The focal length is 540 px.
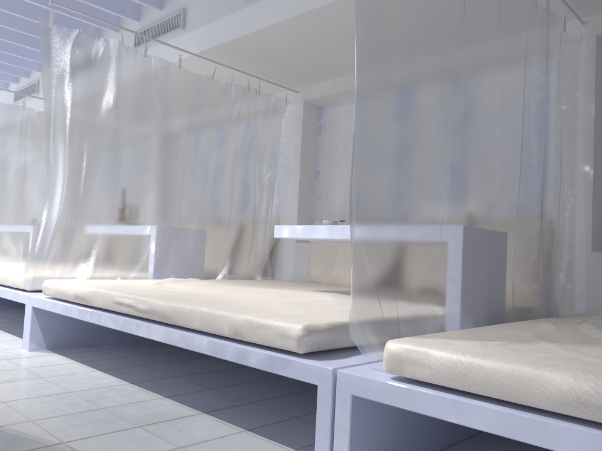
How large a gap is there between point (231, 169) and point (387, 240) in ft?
8.45

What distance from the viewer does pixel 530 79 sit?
2437mm

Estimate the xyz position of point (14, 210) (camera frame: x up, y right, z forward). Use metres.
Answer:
(0.14, -2.67, 4.99)

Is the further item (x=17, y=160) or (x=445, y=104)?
(x=17, y=160)

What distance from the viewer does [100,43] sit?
3269 millimetres

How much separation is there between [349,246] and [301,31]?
1.46m

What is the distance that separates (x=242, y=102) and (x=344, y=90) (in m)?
0.80

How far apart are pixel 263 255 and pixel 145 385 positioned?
2015 millimetres

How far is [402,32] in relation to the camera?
66.7 inches

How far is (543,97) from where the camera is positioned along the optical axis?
8.44ft

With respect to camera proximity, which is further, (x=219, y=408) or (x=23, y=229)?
(x=23, y=229)

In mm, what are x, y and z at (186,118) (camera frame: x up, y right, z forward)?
(753, -802, 3769)

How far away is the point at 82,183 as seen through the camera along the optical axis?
320cm

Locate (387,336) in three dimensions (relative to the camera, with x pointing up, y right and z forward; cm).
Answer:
(-31, 24, 148)

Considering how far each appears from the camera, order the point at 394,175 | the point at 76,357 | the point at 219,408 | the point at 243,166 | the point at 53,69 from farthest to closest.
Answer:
1. the point at 243,166
2. the point at 53,69
3. the point at 76,357
4. the point at 219,408
5. the point at 394,175

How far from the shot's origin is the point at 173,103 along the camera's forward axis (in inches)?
142

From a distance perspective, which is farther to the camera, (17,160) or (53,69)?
(17,160)

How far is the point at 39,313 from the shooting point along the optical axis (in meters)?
2.95

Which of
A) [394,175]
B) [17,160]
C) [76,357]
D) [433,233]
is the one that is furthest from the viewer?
[17,160]

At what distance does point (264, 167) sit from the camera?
169 inches

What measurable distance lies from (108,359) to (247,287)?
0.82m

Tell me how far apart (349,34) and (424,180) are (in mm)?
1958

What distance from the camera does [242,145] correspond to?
4.07 metres
